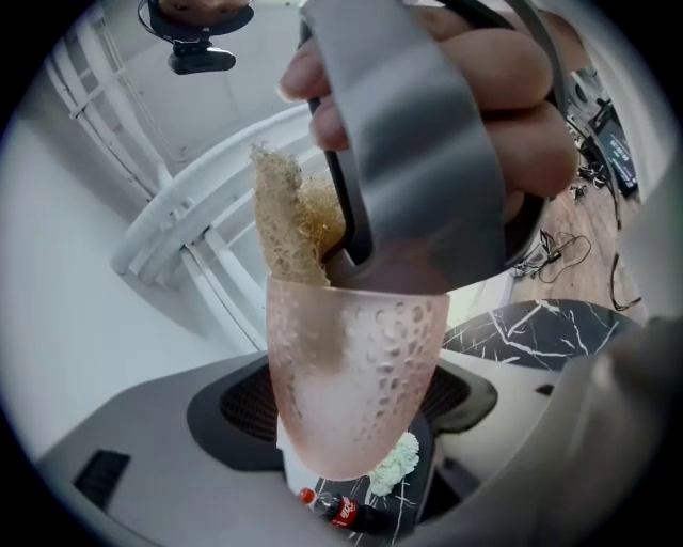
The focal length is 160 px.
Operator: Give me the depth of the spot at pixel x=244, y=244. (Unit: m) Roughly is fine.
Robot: Maybe 1.01 m.
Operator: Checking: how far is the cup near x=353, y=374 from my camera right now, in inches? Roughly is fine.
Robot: Estimated at 2 in.
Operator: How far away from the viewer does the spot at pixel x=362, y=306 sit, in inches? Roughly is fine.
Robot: The depth is 2 in.
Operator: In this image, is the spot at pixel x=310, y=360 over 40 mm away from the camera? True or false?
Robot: True.
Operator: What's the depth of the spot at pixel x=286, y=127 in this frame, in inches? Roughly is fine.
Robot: Approximately 30 in.
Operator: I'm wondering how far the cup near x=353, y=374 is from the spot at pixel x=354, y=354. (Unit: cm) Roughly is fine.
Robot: My estimate is 1 cm.
